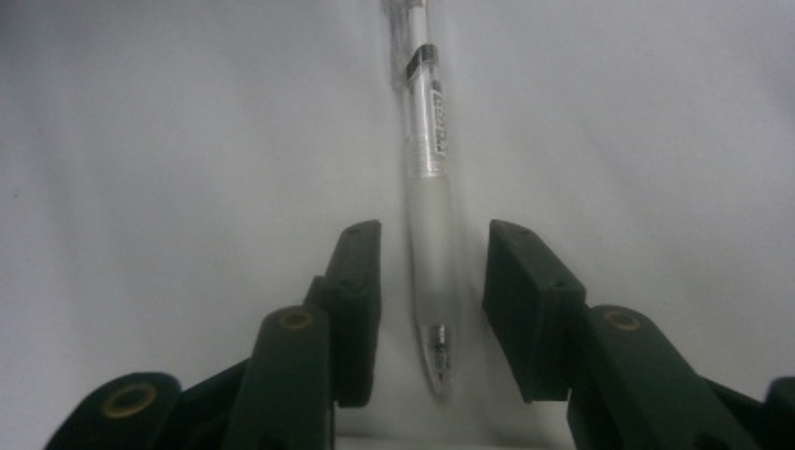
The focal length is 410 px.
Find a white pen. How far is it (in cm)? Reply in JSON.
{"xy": [415, 57], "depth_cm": 12.3}
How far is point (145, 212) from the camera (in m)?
0.123
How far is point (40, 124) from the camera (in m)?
0.133
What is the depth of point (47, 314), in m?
0.116
